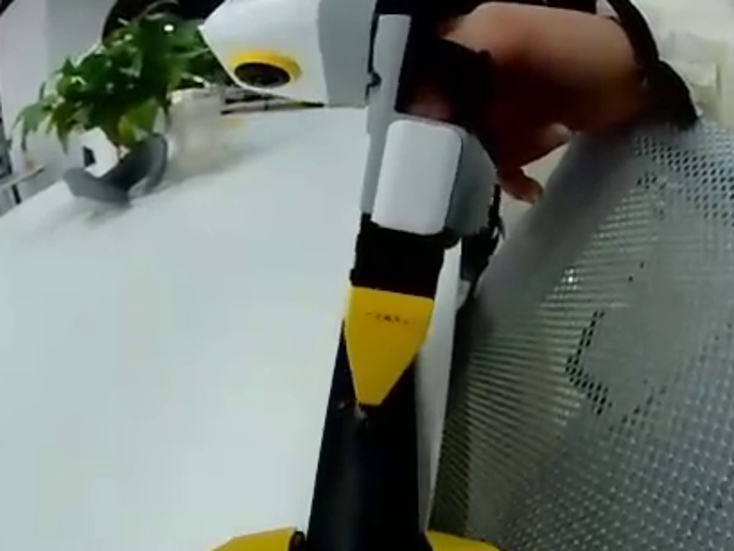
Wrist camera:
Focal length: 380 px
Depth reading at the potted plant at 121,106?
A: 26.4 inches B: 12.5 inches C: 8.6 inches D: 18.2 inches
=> D: 18.2 inches
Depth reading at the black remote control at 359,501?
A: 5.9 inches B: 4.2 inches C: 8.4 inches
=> B: 4.2 inches
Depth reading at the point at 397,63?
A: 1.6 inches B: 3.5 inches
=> B: 3.5 inches
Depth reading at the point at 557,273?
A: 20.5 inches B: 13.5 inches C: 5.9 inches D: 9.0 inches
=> C: 5.9 inches
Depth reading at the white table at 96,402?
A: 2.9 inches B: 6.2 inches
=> B: 6.2 inches
